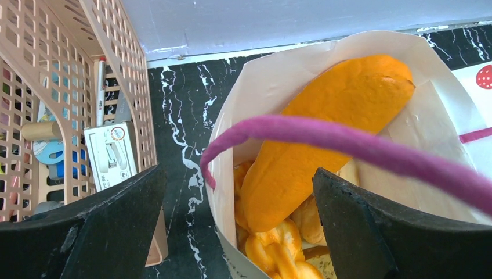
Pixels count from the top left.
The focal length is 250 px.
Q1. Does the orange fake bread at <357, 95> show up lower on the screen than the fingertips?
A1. no

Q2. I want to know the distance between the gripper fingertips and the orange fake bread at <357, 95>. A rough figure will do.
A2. 9 centimeters

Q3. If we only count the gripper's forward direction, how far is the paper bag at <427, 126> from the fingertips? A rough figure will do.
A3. 4 centimeters

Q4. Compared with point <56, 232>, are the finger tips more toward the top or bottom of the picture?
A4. top

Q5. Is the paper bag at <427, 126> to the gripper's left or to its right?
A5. right

